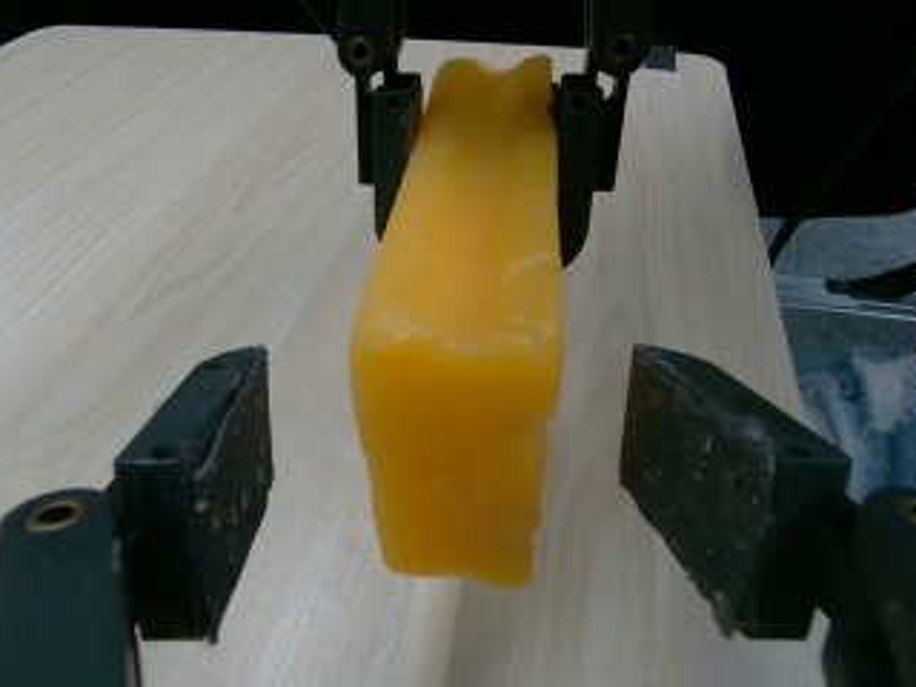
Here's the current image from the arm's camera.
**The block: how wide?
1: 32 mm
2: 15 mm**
1

